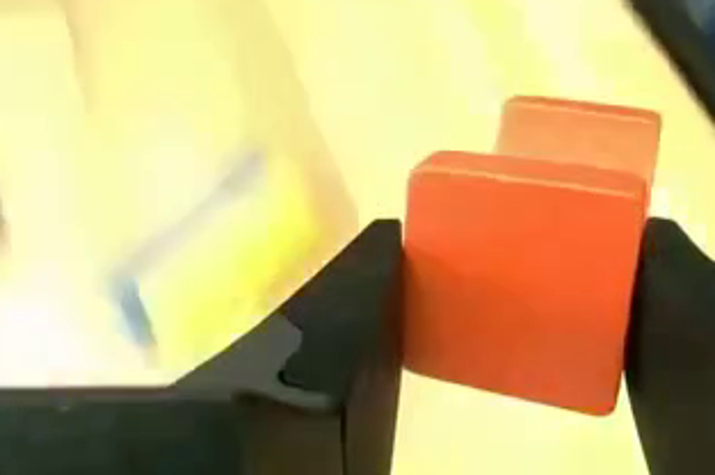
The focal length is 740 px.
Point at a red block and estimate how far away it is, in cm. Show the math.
Pixel: (526, 279)
Endpoints: (500, 392), (532, 159)
Span in pixels = sqrt((532 - 500)**2 + (392 - 159)**2) = 235 px
Physical span ~ 3.1 cm
Distance = focal length * physical span / span in pixels = 740 * 3.1 / 235 = 9.8 cm
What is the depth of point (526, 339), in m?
0.10
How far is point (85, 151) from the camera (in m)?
0.31
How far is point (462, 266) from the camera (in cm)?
9.4
